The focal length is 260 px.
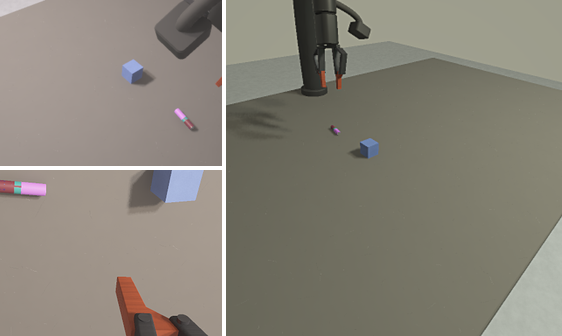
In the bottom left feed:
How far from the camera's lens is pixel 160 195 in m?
0.25

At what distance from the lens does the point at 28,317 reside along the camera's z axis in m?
0.31

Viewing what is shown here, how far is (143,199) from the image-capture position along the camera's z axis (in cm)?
26.7

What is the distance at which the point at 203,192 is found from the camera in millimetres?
286

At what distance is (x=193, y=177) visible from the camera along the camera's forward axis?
0.770 ft

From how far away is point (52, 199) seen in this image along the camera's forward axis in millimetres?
235

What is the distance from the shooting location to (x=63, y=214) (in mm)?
247

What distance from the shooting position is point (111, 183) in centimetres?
24.6
